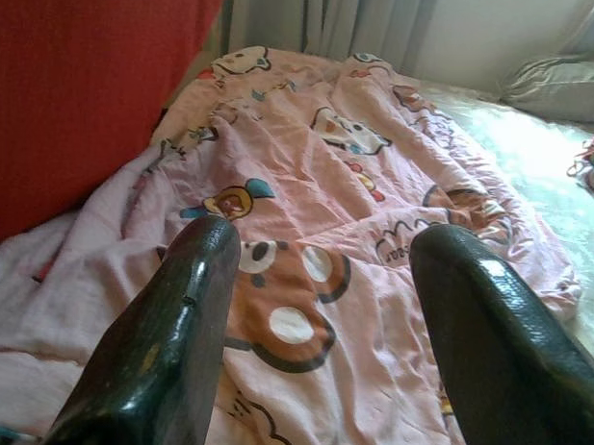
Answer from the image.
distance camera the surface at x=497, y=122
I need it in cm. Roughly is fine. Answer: I'd estimate 117 centimeters.
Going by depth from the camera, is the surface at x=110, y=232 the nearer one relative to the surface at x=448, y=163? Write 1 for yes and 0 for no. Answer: 1
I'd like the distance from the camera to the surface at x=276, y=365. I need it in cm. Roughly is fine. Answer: The depth is 34 centimeters.
